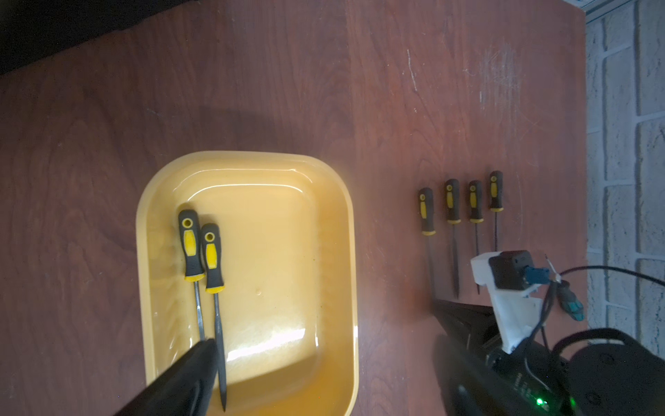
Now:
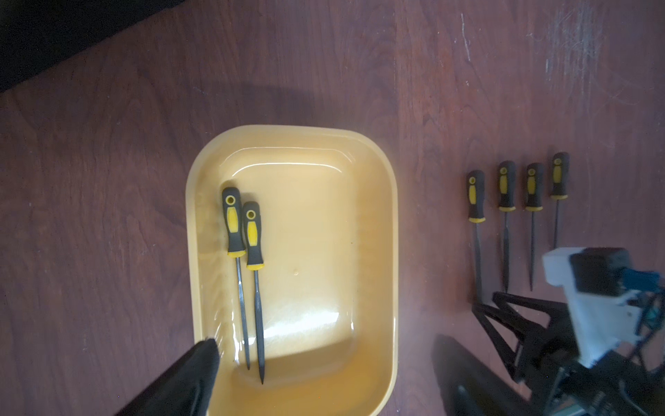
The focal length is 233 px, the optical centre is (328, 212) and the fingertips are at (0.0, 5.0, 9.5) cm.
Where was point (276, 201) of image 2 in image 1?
[236, 223]
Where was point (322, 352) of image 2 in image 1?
[286, 371]
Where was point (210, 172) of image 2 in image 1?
[165, 194]
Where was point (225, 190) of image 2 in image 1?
[181, 212]
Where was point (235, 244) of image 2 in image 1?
[193, 268]
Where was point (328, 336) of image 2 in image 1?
[292, 354]
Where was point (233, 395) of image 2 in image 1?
out of view
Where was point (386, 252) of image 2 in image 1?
[345, 268]
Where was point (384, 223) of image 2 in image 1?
[343, 241]
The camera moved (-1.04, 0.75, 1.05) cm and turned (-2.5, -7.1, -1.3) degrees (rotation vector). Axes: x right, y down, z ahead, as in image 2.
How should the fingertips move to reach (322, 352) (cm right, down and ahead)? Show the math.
Same point in image 1: (286, 371)
Lens distortion: small
Without the rotation = (286, 371) rotated by (2.5, 7.1, 1.3) degrees = (313, 354)
Shift in x = 313 − 322 = -9 px, too small to triangulate
Depth by eye ≈ 26.0 cm
Right of the camera ≈ -0.6 cm
Down from the camera ≈ 14.6 cm
From the fingertips = (right, down, depth) − fingertips = (-0.6, 14.6, 26.0) − (0.0, 5.0, 9.5) = (-0.6, 9.6, 16.5) cm
Between the fingers? no
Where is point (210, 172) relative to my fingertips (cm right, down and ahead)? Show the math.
Same point in image 1: (165, 194)
Lens distortion: small, but non-square pixels can throw off triangulation
Depth by eye ≈ 19.1 cm
Right of the camera ≈ -9.6 cm
Down from the camera ≈ -3.1 cm
From the fingertips = (right, down, depth) − fingertips = (-9.6, -3.1, 19.1) − (0.0, 5.0, 9.5) = (-9.6, -8.1, 9.6) cm
Between the fingers? no
